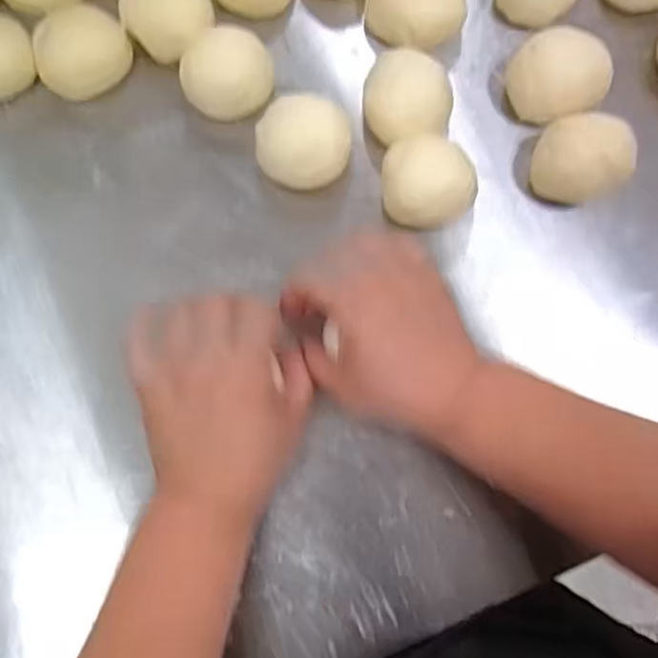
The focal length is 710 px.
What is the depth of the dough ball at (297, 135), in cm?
45.8
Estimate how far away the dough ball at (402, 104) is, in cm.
46.8
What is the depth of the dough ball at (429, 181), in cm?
44.5
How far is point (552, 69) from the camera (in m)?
0.441
